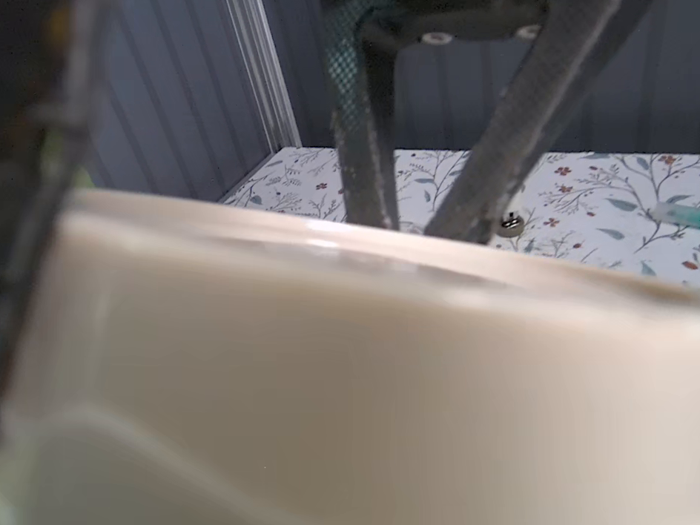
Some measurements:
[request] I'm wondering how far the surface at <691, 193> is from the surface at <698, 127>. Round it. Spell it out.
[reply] Eleven centimetres
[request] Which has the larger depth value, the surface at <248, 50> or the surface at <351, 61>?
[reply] The surface at <248, 50>
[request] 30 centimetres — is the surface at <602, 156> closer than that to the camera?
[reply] No
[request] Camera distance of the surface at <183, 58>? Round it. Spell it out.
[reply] Sixty-seven centimetres
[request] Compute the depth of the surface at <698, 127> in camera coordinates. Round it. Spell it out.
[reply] Fifty-eight centimetres
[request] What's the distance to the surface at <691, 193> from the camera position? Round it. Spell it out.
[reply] Fifty-one centimetres
